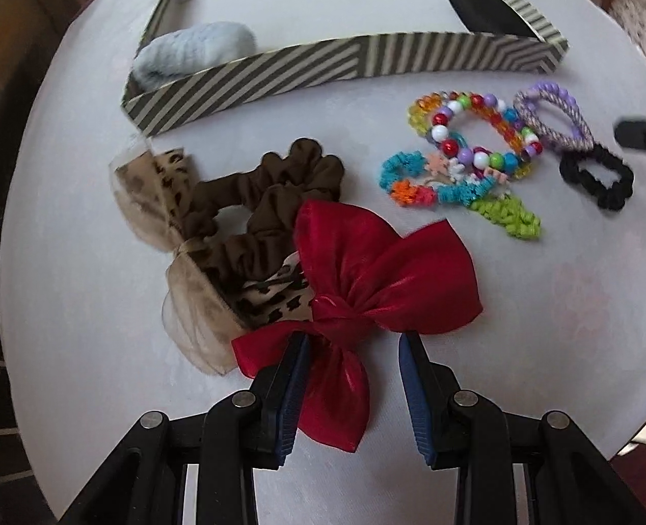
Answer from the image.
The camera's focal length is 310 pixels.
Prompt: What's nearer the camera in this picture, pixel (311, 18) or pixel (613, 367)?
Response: Closer: pixel (613, 367)

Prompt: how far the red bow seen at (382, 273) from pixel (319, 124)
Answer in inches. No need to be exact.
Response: roughly 4 inches

